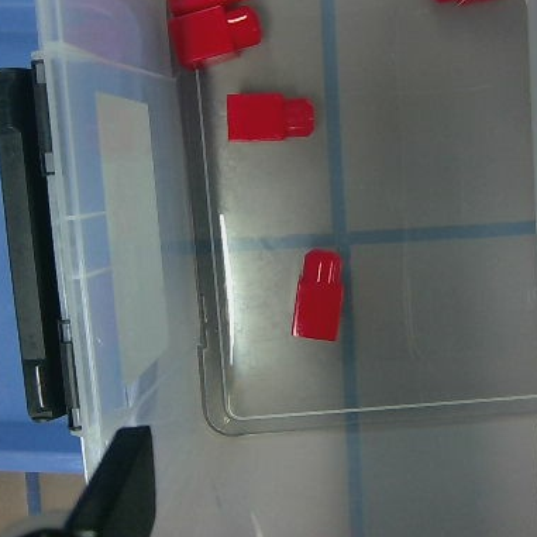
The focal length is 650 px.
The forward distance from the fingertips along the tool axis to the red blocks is 27.5 cm.
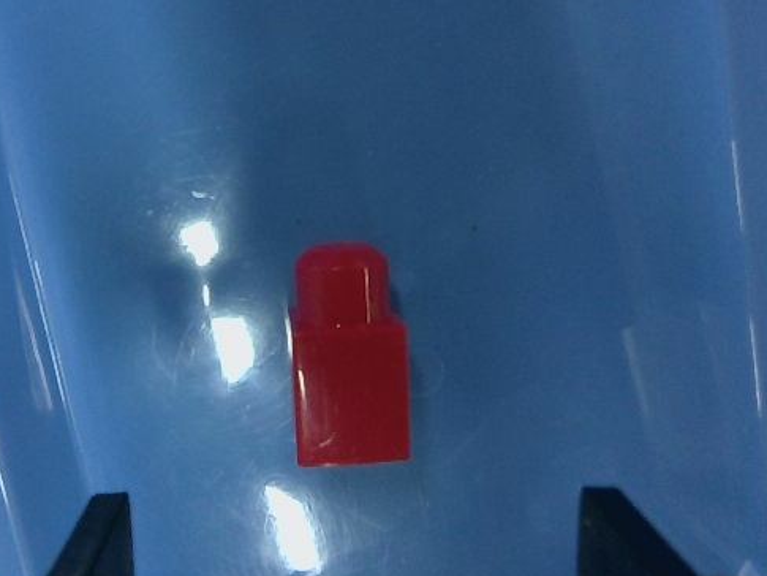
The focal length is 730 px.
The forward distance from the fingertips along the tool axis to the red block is 3.7 cm.
